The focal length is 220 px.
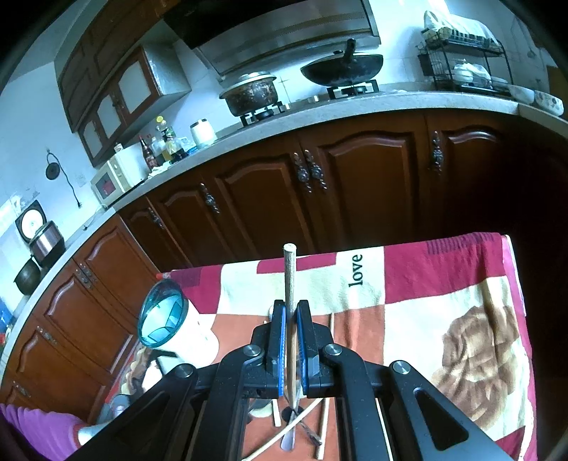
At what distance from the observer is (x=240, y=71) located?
86.9 centimetres

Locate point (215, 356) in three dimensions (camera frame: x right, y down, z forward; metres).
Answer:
(-0.132, 0.195, 0.361)

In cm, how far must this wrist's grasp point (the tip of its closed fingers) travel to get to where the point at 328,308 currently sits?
24.8

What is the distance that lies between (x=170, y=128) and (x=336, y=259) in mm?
1055

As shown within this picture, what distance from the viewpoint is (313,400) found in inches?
9.83

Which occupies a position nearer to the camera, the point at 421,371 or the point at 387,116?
the point at 421,371

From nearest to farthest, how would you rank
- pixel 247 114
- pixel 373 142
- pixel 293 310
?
pixel 293 310 → pixel 373 142 → pixel 247 114

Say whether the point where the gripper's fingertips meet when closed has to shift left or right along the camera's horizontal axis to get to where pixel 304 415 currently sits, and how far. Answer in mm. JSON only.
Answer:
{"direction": "right", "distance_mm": 23}

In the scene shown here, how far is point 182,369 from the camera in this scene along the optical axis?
2.40 inches

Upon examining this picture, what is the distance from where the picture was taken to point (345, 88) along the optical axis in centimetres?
65.9

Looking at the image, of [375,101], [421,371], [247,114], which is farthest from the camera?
[247,114]

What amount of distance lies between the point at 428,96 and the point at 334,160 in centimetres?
36.2

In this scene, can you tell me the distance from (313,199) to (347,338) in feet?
1.724

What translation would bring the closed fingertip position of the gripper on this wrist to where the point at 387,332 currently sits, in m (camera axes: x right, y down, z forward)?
(0.151, 0.085, 0.160)

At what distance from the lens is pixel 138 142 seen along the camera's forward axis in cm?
115.8

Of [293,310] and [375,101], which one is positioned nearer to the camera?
[293,310]

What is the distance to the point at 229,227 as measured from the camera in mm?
916

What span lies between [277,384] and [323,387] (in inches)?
0.60

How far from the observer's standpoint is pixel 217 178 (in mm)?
759

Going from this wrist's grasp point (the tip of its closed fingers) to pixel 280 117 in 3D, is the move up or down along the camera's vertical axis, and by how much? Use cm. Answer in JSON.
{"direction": "up", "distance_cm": 42.8}

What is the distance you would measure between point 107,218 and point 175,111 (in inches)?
32.03

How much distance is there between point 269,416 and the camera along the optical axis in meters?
0.248

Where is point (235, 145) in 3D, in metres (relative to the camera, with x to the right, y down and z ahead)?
(-0.166, -0.345, 0.641)

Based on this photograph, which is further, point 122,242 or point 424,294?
point 122,242

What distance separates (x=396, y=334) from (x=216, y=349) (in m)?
0.311

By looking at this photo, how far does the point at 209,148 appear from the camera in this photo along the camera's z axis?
2.175 feet

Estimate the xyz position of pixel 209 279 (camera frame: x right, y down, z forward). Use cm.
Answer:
(-17.8, 6.5, 48.6)
